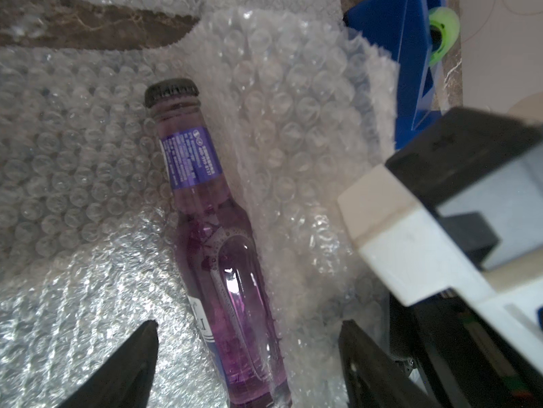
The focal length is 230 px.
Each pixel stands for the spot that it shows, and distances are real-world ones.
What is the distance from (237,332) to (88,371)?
96 millimetres

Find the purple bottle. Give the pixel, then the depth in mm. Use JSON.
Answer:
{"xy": [218, 230], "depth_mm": 112}

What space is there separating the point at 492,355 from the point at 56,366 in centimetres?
20.5

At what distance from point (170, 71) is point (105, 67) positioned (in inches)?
1.46

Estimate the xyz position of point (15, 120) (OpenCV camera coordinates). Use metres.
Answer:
(-0.125, -0.038, 0.099)

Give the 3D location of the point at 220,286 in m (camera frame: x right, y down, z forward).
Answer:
(-0.026, 0.039, 0.112)

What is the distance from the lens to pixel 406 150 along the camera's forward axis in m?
0.075

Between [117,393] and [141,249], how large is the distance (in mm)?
89

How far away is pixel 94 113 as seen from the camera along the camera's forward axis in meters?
0.118

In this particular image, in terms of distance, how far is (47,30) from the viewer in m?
0.104

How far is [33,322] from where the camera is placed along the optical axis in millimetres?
107

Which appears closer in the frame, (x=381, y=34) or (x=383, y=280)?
(x=383, y=280)

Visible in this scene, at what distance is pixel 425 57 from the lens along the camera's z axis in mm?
225

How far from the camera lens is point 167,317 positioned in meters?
0.153

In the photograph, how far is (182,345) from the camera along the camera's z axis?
0.161 meters

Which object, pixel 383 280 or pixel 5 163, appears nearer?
pixel 383 280

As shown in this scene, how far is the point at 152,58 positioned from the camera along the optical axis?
13.5 cm

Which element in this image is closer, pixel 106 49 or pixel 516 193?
pixel 516 193
